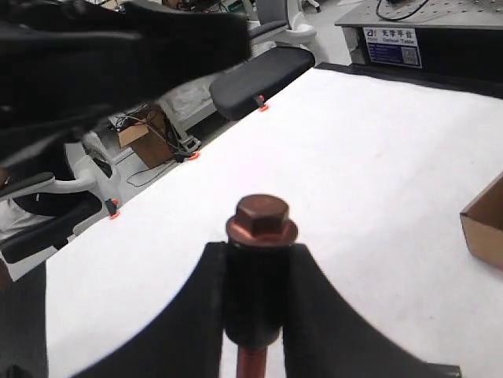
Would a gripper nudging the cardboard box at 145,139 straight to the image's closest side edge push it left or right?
left
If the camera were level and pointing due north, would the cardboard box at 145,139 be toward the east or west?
west
